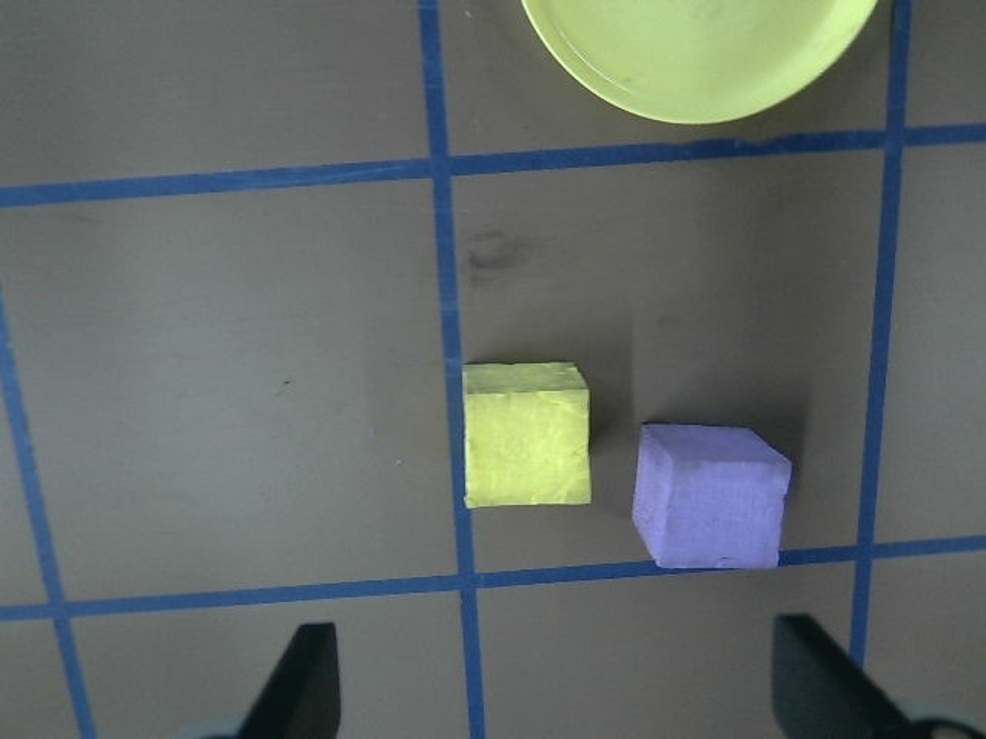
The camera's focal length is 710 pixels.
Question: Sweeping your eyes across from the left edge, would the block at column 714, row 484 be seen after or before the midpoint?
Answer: After

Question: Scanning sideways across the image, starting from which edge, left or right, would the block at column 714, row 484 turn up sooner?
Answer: Right

